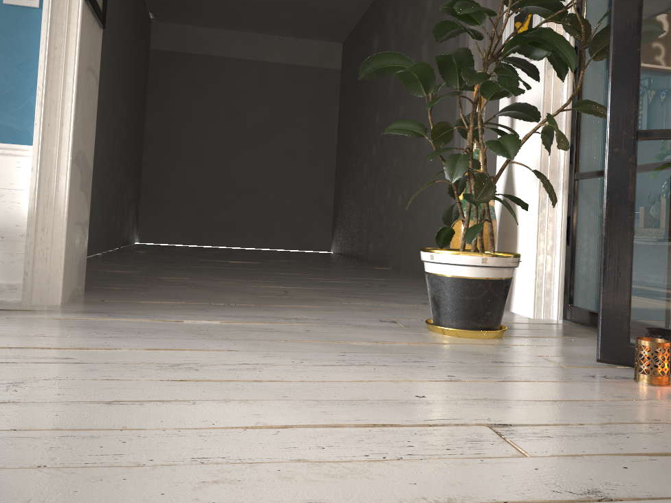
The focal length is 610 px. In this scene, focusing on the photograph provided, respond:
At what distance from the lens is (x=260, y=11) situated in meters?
7.41

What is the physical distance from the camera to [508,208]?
6.98 ft

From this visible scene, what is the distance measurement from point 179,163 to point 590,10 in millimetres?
6476

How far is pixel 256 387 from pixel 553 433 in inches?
23.8

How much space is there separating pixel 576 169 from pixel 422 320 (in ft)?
3.22

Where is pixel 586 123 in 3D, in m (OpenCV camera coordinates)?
(1.09, -0.56, 2.60)

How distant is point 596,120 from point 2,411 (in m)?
2.37

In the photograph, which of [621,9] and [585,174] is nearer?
[621,9]

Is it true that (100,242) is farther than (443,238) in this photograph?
Yes

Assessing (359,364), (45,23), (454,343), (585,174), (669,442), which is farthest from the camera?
(585,174)

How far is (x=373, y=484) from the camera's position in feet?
2.83

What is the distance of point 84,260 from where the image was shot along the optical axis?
268 cm

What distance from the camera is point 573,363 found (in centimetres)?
176

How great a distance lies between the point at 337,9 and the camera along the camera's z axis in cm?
721

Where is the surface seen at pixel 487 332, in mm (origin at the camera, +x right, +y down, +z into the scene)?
(519, 276, 2093)

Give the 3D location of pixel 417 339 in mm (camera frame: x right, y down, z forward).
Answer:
(270, 287, 2024)

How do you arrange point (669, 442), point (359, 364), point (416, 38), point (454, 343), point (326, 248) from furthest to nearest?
point (326, 248) > point (416, 38) > point (454, 343) > point (359, 364) > point (669, 442)

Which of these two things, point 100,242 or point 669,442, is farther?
point 100,242

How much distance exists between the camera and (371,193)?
6540 mm

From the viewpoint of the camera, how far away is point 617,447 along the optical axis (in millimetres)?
1071

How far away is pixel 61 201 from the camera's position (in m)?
2.30

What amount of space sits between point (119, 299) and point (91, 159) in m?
0.63

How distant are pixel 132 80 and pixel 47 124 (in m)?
4.78
